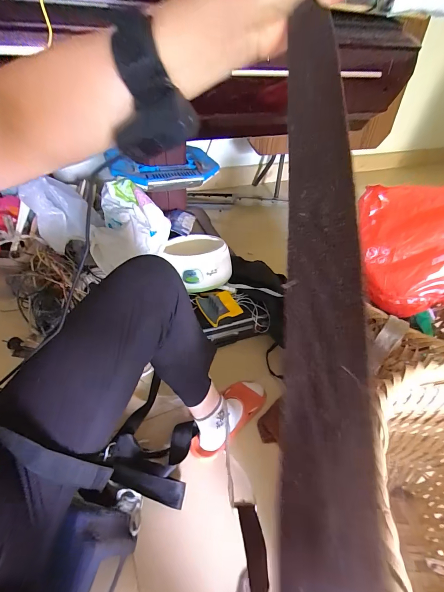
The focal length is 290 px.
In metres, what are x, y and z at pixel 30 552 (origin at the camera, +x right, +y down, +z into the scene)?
(-0.224, 0.300, 0.319)

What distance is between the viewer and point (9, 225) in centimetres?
84.7

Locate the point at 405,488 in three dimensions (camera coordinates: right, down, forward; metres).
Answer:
(0.406, 0.427, 0.628)

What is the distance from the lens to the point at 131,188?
810 mm

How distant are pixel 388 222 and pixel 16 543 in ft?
2.762

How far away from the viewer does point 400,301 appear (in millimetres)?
638

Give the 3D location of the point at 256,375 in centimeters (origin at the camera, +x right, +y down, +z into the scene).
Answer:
(10.7, 25.0, 88.8)

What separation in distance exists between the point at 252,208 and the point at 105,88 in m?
1.363

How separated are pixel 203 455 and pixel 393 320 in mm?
511

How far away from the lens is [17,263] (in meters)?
0.832

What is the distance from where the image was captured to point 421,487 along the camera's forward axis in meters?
0.608

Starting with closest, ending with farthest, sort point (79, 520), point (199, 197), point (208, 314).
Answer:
point (79, 520), point (208, 314), point (199, 197)

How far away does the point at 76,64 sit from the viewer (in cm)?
25.1

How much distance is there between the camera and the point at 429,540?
0.571 m

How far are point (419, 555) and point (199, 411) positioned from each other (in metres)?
0.512

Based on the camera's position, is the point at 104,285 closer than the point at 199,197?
Yes

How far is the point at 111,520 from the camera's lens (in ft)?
1.626

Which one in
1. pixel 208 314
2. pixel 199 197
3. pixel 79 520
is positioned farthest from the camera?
pixel 199 197

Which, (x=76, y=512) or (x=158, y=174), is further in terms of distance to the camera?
(x=158, y=174)

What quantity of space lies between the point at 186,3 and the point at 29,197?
2.379 feet

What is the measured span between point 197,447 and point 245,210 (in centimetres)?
121.6

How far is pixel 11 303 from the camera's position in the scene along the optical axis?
0.887 meters

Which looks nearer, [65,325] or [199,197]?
[65,325]
